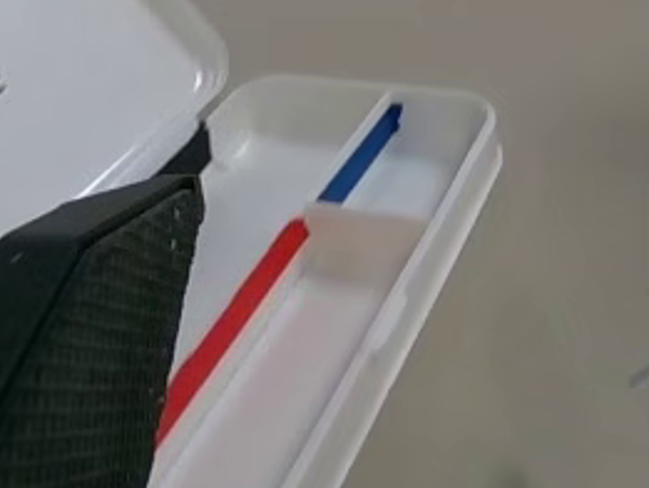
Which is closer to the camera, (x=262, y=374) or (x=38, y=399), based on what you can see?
(x=38, y=399)

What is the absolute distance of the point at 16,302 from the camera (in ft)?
0.241

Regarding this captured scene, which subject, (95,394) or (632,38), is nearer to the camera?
(95,394)

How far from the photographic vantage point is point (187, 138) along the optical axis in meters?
0.285

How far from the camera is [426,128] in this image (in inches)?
11.48

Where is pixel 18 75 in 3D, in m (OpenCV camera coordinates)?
(-0.077, -0.043, 0.256)

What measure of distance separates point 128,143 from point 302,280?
0.203ft

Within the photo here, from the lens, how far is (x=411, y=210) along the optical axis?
0.272m

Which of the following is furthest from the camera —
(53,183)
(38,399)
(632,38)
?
(632,38)

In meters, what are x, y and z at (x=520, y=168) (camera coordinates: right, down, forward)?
(0.057, -0.022, 0.282)

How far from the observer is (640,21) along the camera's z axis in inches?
13.42

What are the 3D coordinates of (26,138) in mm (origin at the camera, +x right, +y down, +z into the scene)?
(-74, -27, 253)

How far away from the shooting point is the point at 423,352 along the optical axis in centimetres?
23.0

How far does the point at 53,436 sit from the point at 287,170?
227 millimetres

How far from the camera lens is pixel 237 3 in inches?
15.47

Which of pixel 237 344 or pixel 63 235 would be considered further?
pixel 237 344

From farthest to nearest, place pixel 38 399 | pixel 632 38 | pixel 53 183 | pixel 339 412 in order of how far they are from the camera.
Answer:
pixel 632 38, pixel 53 183, pixel 339 412, pixel 38 399

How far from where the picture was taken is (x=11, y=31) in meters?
0.258

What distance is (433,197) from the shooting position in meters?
0.274

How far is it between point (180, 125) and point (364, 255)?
0.069 m

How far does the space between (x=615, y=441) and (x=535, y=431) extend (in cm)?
1.7

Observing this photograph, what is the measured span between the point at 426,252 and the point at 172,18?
11.5 cm
